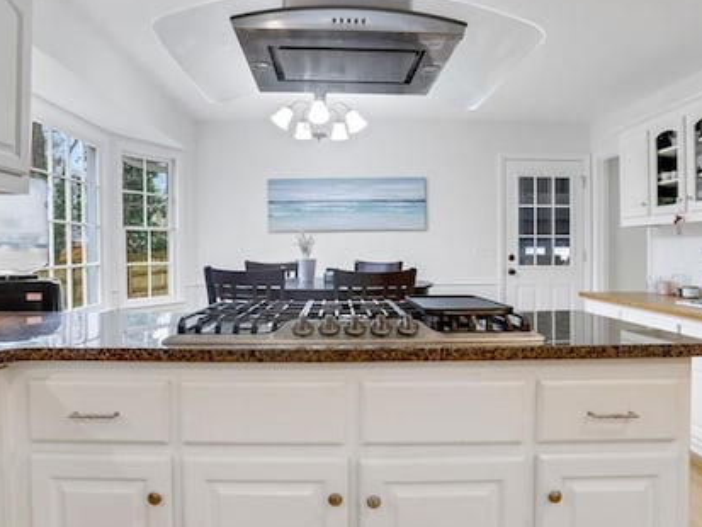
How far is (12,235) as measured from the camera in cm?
244

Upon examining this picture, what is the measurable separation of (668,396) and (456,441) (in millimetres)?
543

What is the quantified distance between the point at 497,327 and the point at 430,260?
3.74 meters

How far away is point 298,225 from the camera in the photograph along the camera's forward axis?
5092 mm

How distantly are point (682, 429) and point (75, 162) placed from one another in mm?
3735

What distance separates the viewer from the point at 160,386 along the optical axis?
132 centimetres

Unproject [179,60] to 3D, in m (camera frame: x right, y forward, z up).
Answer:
(-0.50, 1.55, 0.59)

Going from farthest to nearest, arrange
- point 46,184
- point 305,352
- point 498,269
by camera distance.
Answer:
point 498,269, point 46,184, point 305,352

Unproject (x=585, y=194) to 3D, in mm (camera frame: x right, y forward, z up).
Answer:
(2286, 5268, 674)

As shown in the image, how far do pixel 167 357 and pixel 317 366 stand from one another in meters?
0.36

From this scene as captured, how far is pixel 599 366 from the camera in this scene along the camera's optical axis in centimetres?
134

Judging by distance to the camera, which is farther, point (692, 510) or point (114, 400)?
point (692, 510)

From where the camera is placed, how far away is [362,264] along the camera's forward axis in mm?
4603

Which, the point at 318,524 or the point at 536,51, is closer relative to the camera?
the point at 318,524

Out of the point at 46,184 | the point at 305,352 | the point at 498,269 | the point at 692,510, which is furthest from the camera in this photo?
the point at 498,269

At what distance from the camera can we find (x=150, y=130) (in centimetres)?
401

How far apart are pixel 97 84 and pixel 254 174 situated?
2184mm

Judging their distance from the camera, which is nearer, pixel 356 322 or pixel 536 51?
pixel 356 322

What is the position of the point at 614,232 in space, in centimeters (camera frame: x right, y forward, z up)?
(261, 536, 31)

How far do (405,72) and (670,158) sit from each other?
2.87 metres

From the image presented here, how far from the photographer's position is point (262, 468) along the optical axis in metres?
1.32

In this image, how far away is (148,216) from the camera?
4581 millimetres

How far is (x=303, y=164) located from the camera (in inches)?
201
